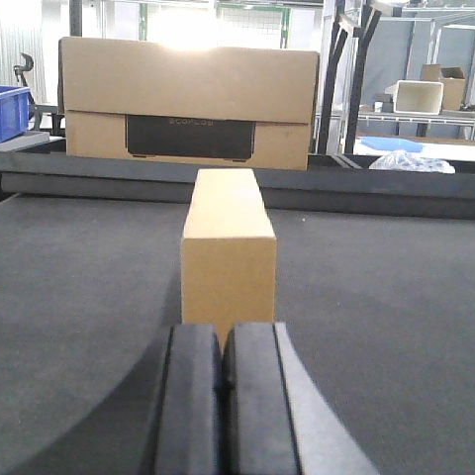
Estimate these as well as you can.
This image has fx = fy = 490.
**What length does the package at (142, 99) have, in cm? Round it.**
It's 48 cm long.

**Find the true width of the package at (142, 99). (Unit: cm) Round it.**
Looks like 21 cm.

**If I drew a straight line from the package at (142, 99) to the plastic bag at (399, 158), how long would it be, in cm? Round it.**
~119 cm

